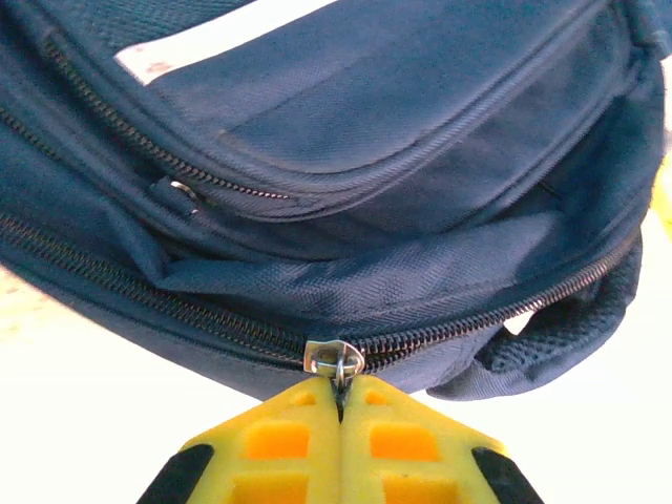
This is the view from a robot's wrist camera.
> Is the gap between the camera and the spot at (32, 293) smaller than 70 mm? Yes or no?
No
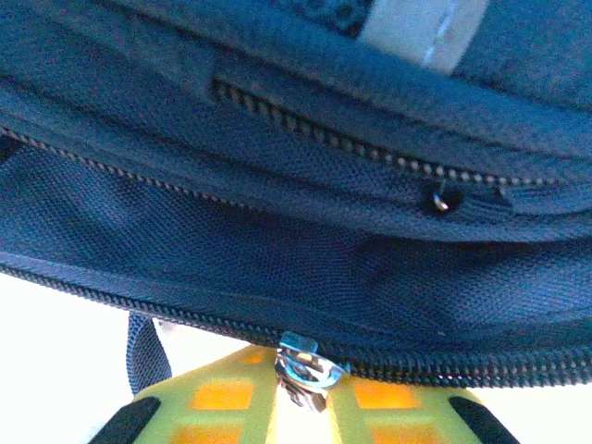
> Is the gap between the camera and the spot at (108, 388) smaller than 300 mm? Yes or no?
Yes
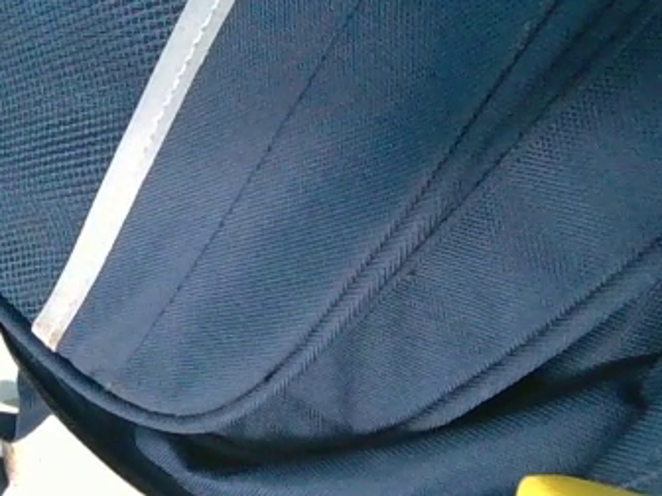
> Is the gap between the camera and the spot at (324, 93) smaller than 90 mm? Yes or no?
No
